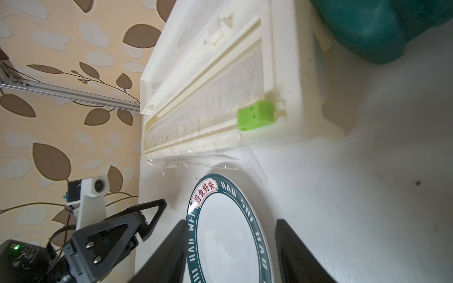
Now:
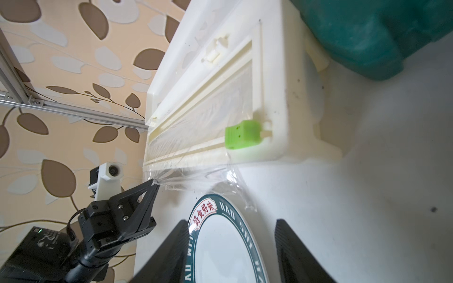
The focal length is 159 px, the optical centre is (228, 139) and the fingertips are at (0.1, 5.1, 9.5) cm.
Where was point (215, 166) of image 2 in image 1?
[224, 148]
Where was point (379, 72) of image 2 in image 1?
[382, 56]
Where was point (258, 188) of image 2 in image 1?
[264, 166]
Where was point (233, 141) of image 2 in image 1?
[246, 122]
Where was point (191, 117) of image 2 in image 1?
[193, 100]
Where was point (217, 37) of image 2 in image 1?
[222, 17]
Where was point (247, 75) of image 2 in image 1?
[254, 57]
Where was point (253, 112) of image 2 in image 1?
[265, 93]
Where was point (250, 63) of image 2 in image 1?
[258, 43]
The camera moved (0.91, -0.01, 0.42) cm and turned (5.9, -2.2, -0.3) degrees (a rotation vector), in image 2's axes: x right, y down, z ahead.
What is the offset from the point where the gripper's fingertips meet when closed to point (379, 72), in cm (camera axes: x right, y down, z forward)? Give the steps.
Same point in image 1: (382, 56)
Lens distortion: small
With the camera's turn undone = (382, 56) rotated by (-5.9, 2.2, 0.3) degrees = (387, 74)
Parallax in x = 387 − 379 = 8 px, too small to triangulate
Depth by eye ≈ 9.1 cm
Right of the camera ≈ 8.7 cm
Down from the camera ≈ -3.6 cm
Offset = (right, down, depth) − fingertips = (8.7, -3.6, 9.1) − (0.1, 5.1, 9.5) = (8.6, -8.7, -0.4) cm
Between the fingers? no
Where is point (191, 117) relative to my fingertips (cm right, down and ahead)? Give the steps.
Same point in image 1: (193, 100)
Lens distortion: small
With the camera's turn undone = (193, 100) rotated by (-5.9, 2.2, 0.3) degrees = (200, 117)
Parallax in x = 200 − 191 = 9 px, too small to triangulate
Depth by eye ≈ 17.4 cm
Right of the camera = (x − centre x) × depth / focal length = (191 − 228) × 17.4 / 159 = -4.0 cm
Down from the camera = (y − centre y) × depth / focal length = (117 − 139) × 17.4 / 159 = -2.4 cm
Offset = (right, down, depth) − fingertips = (-4.0, -2.4, 17.4) − (0.1, 5.1, 9.5) = (-4.1, -7.5, 7.9) cm
Between the fingers? no
